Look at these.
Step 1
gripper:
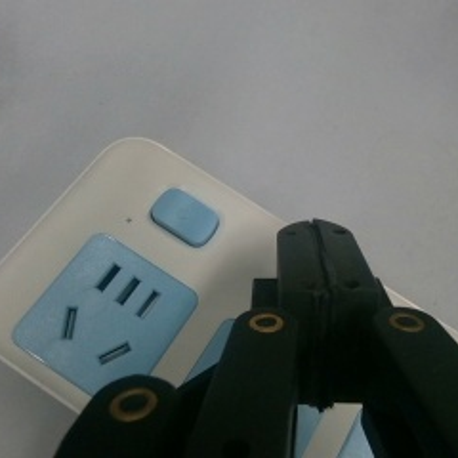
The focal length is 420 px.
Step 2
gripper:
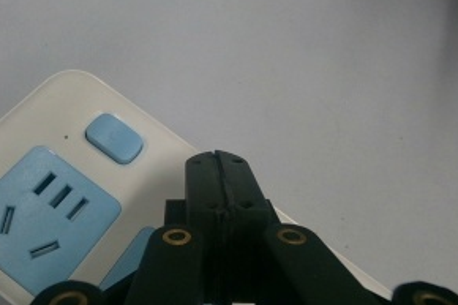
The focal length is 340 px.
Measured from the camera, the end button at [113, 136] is 115 millimeters away.
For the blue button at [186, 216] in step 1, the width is 12 millimeters.
